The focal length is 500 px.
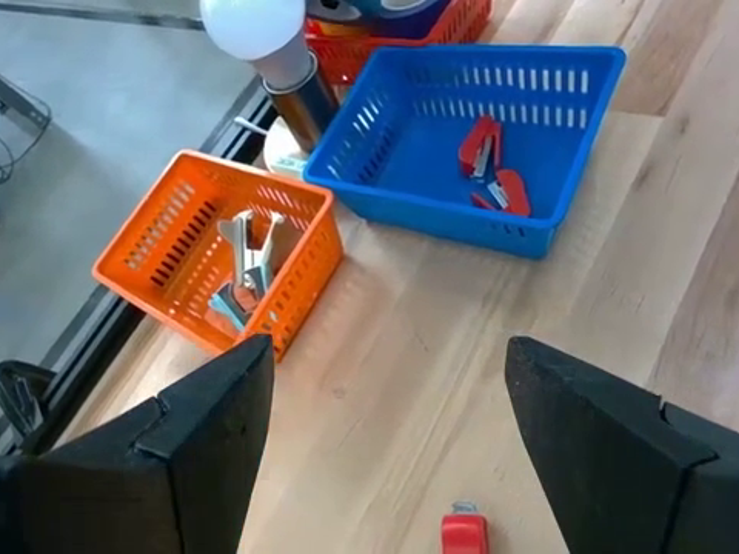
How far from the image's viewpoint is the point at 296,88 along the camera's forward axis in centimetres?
31.1

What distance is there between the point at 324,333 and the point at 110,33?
3239 mm

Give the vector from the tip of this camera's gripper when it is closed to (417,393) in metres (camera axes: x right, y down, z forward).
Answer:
(0.021, 0.043, 0.163)

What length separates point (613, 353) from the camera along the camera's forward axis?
0.247 meters

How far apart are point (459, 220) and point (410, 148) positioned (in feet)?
0.358

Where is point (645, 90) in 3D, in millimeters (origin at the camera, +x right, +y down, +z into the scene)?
(169, -115, 312)

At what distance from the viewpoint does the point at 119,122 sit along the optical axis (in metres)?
2.305

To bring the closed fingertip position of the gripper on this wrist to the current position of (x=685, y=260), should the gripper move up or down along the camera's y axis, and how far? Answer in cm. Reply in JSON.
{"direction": "up", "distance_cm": 2.8}

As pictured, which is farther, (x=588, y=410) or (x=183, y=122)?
(x=183, y=122)

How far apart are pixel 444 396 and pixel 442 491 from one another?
0.156ft

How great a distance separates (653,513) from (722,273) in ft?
0.749

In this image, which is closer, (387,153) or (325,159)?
(325,159)

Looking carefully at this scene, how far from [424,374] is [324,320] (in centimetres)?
7.6

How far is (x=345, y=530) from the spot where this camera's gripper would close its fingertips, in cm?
18.0

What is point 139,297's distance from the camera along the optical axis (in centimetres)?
31.7

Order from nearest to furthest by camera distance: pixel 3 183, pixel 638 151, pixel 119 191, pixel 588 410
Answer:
pixel 588 410, pixel 638 151, pixel 119 191, pixel 3 183

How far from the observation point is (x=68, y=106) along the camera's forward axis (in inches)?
100.94

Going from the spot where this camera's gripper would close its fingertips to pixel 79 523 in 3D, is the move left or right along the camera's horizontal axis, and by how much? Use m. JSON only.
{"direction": "left", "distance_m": 0.030}

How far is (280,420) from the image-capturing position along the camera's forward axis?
0.965 ft

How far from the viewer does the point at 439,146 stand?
344 millimetres

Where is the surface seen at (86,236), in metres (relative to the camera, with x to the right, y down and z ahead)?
(-1.152, -0.166, 1.974)

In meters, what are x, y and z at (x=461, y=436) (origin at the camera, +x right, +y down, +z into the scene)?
(0.046, 0.081, 0.254)

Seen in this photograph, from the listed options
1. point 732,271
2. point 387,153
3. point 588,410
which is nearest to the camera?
point 588,410

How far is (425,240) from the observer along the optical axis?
317mm

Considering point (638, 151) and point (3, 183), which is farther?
point (3, 183)

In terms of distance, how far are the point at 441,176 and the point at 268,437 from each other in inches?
7.78

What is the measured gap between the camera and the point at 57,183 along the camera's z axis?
225.3 centimetres
